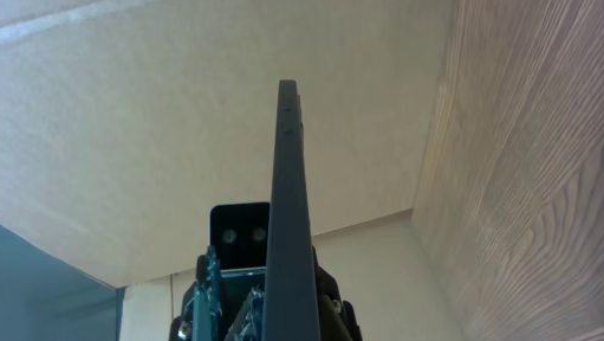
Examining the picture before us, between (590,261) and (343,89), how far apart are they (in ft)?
1.189

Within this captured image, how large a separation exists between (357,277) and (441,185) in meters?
0.362

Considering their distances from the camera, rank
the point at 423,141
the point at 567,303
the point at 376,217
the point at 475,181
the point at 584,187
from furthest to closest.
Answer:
the point at 376,217, the point at 423,141, the point at 475,181, the point at 567,303, the point at 584,187

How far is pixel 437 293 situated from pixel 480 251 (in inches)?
12.64

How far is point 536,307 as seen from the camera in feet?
1.698

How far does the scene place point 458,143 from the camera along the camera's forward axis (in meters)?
0.596

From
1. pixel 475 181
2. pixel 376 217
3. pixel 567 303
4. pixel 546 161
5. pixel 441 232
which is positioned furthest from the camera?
pixel 376 217

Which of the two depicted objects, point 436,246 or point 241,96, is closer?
point 241,96

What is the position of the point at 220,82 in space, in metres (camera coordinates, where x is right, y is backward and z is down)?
(-0.107, -0.504, -0.116)

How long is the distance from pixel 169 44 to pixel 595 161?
0.450m

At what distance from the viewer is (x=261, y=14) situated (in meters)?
0.442

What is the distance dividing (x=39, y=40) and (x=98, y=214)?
354 mm

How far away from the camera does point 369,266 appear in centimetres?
96.8

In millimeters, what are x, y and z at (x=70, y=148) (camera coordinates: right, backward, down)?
(-323, -532, -31)

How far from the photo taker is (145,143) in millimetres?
562

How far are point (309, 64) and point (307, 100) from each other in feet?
0.213

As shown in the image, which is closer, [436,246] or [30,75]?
[30,75]

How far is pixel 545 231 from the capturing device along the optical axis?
1.456 feet

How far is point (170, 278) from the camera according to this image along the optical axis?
39.12 inches

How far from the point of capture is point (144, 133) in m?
0.544

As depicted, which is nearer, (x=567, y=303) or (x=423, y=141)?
(x=567, y=303)

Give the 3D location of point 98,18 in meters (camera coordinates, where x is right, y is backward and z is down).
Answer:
(-0.212, -0.398, -0.159)

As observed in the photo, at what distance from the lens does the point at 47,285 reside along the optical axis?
6.363ft
